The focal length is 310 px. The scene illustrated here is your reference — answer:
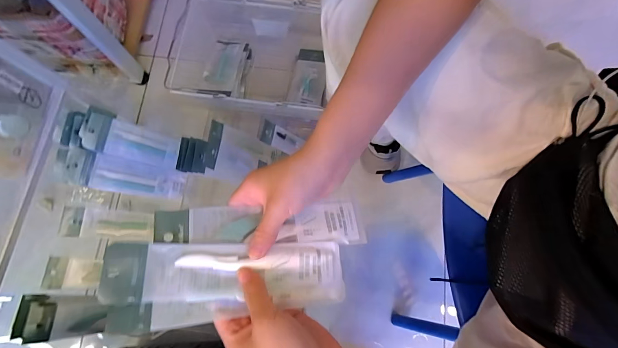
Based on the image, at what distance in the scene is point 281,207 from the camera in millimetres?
263

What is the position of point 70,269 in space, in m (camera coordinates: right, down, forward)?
(-0.380, 0.152, 0.492)

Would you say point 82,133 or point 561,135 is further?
point 82,133

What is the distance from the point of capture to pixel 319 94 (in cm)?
74.4

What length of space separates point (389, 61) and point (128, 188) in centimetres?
46.9

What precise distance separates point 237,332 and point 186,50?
30.22 inches

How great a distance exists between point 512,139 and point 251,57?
0.659 metres

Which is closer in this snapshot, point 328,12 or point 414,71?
point 414,71

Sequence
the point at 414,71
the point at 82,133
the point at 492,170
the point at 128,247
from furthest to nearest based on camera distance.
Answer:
the point at 82,133 > the point at 492,170 > the point at 414,71 > the point at 128,247

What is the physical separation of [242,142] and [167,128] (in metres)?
0.243

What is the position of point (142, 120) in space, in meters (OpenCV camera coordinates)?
(-0.419, -0.134, 0.777)

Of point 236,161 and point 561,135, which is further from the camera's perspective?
point 236,161

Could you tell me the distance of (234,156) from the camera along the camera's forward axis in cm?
60.6

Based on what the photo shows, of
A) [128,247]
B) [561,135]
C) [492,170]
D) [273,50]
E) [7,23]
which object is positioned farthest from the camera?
[273,50]

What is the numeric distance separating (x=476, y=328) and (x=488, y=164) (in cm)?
20.0

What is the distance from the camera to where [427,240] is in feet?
2.410

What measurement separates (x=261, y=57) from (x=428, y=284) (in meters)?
0.704

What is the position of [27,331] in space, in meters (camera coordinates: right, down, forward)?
(-0.376, 0.211, 0.414)

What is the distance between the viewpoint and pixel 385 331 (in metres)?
0.685

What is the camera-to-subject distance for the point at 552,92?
1.098 ft

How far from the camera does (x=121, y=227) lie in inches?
21.11

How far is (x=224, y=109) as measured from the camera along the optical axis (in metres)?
0.765

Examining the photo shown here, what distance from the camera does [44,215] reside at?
0.719 meters
